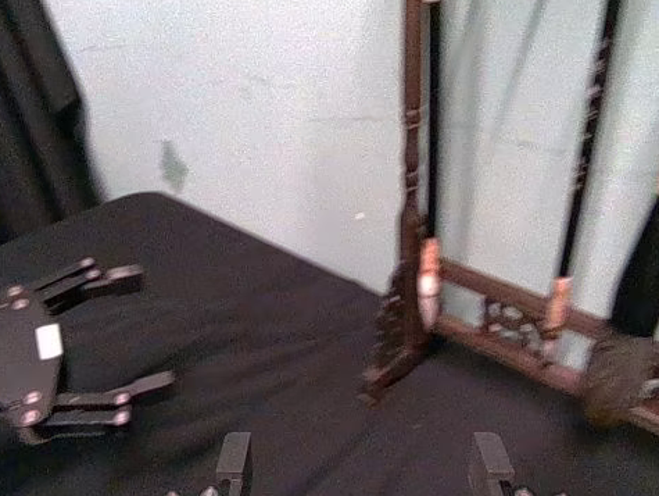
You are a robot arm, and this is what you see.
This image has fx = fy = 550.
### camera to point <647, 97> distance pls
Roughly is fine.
29 centimeters.

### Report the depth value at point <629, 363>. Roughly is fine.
26 centimeters.

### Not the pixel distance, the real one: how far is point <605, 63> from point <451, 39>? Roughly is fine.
14 centimeters.

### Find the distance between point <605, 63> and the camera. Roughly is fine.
23 centimeters.

